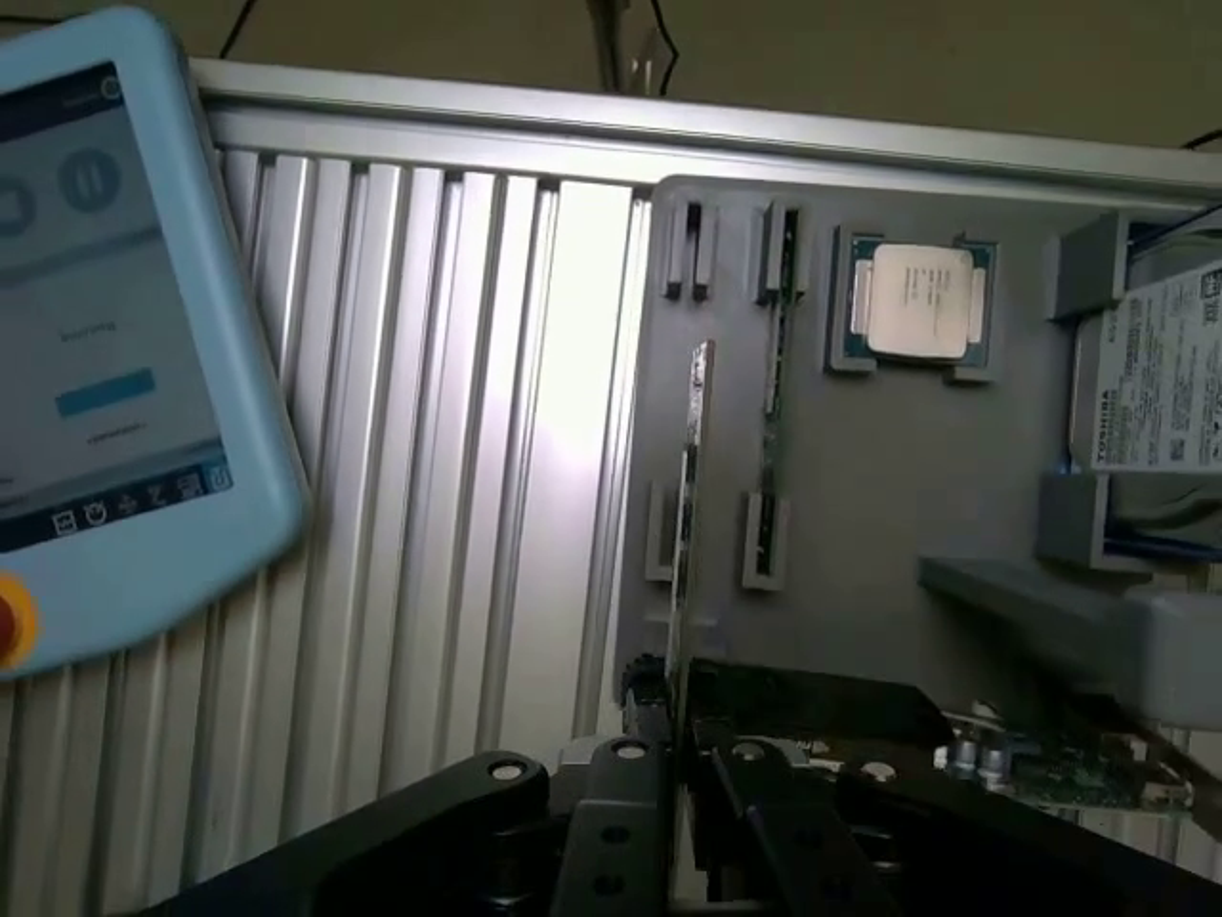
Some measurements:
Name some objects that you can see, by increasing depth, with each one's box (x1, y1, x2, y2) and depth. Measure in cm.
1. green circuit board: [947, 714, 1193, 814]; 22.8 cm
2. light blue tablet controller: [0, 10, 307, 678]; 27.5 cm
3. gray plastic tray: [619, 181, 1102, 703]; 29.0 cm

